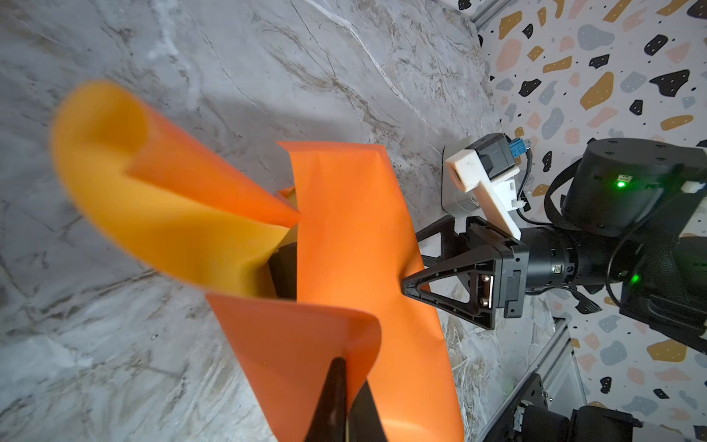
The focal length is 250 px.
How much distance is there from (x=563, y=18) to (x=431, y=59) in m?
0.320

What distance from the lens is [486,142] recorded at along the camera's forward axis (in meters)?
0.208

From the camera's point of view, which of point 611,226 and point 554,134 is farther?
point 554,134

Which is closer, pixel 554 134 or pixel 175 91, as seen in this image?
pixel 175 91

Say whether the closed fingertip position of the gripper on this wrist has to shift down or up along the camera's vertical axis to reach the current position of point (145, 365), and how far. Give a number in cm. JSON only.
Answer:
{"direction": "down", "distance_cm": 4.1}

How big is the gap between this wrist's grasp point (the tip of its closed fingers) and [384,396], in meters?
0.122

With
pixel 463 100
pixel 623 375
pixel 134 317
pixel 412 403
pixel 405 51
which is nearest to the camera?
pixel 134 317

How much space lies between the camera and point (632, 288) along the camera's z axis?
201 millimetres

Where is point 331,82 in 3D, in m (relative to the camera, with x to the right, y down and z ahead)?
(-0.023, -0.175, 0.312)

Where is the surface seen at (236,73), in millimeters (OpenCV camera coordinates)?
(-113, -147, 247)

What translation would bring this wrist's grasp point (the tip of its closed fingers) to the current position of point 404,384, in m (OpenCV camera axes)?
(0.045, 0.069, 0.109)

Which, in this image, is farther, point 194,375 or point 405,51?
point 405,51

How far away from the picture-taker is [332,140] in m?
0.300

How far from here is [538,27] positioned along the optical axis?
543mm

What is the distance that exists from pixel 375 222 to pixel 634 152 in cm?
19.5

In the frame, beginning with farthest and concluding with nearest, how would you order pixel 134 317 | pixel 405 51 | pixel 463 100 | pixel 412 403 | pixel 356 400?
1. pixel 463 100
2. pixel 405 51
3. pixel 412 403
4. pixel 134 317
5. pixel 356 400

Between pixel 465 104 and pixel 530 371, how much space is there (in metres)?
0.510

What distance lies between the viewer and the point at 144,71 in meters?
0.205

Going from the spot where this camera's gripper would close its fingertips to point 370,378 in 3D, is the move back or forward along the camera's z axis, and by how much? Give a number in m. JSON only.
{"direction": "forward", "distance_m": 0.093}

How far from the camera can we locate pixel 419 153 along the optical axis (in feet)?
1.278

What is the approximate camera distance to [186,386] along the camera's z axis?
0.188 metres

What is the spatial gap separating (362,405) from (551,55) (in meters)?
0.754

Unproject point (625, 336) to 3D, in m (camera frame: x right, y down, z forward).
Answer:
(0.594, 0.214, 0.530)

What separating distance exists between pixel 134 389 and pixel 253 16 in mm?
337

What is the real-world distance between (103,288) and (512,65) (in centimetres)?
80.7

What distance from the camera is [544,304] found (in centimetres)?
56.1

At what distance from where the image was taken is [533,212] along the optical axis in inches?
24.15
